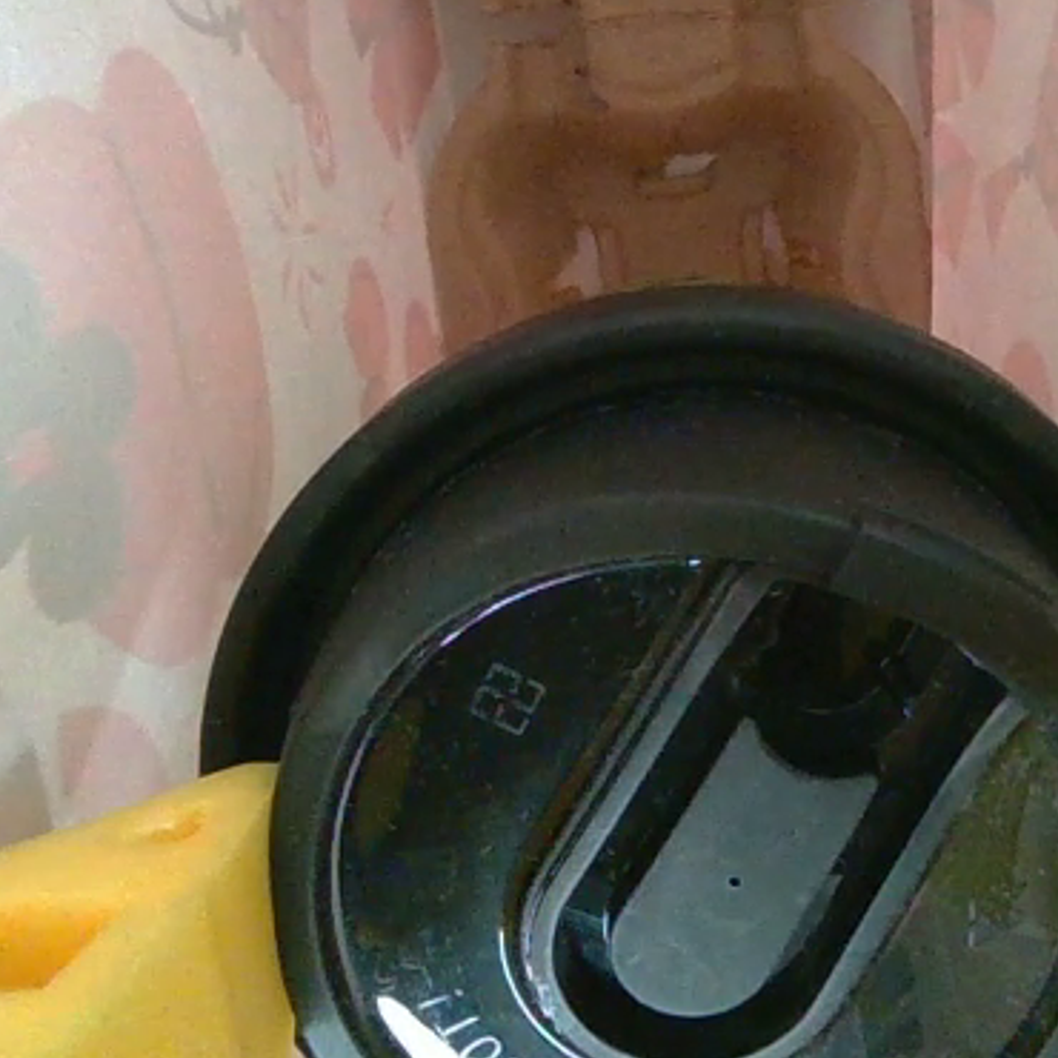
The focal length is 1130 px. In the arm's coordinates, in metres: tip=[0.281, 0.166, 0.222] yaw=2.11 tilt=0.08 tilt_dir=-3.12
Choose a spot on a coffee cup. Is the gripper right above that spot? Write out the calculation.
Coffee cup: pixel (699, 679)
Where the gripper would land: (704, 838)
Error right in the image ≈ -0.001 m
Error up in the image ≈ 0.020 m
Image right, in the arm's axes = (cos(yaw), sin(yaw)) = (cos(2.11), sin(2.11)) = (-0.513, 0.858)
Image up, in the arm's axes = (-sin(yaw), cos(yaw)) = (-0.858, -0.513)
Move = error right × image right + error up × image up = -0.001 × (-0.513, 0.858) + 0.020 × (-0.858, -0.513) = (-0.017, -0.011) m
New position = tip + move = (0.281, 0.166) + (-0.017, -0.011) = (0.264, 0.155) m
Distance to move = √((-0.017)² + (-0.011)²) = 0.02025 m
Lined up (within 0.02 m)? 0.02025 ≥ 0.02, so no
